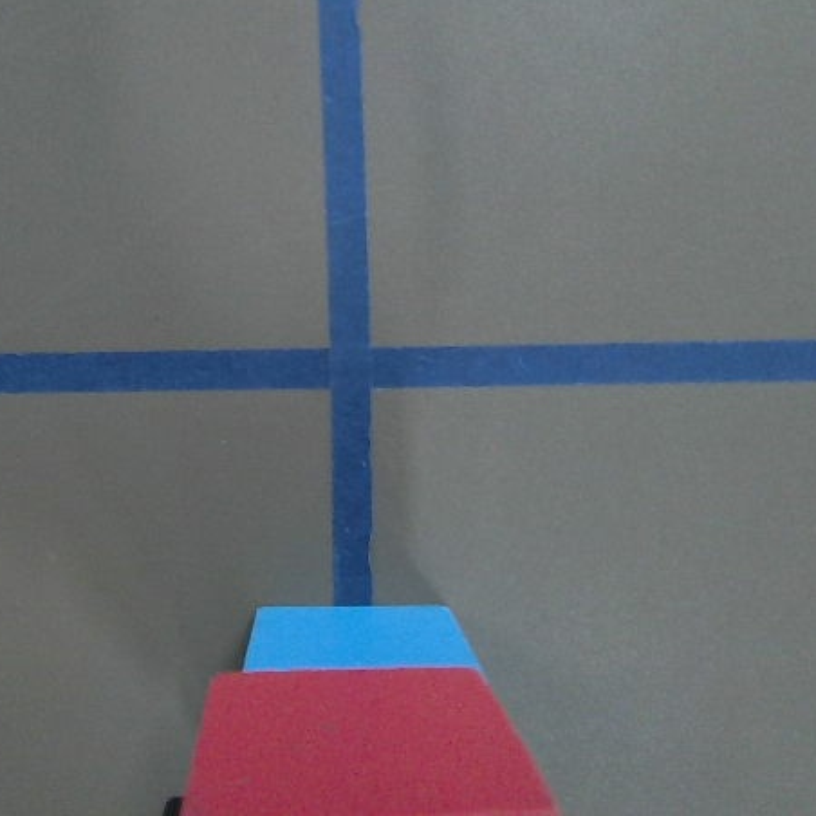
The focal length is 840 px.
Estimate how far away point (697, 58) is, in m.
0.20
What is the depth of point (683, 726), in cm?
20.9
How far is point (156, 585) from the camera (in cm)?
21.3
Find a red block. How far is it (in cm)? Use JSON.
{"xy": [367, 744], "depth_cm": 13.4}
